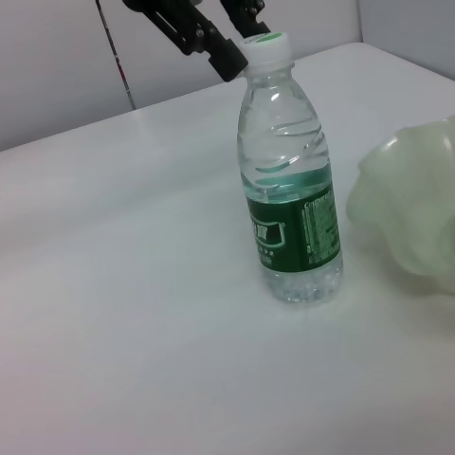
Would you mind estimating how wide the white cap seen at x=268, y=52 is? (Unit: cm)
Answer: Just about 2.8 cm.
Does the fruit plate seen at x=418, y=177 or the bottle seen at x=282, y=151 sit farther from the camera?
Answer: The fruit plate, it's more distant.
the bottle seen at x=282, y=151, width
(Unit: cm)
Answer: 6.1 cm or so.
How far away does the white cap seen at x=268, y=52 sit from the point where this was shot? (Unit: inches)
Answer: 13.5 in, roughly.
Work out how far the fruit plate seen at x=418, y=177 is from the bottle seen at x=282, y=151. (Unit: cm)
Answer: Estimated: 14.9 cm.
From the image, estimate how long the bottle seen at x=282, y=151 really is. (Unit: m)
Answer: close to 0.184 m
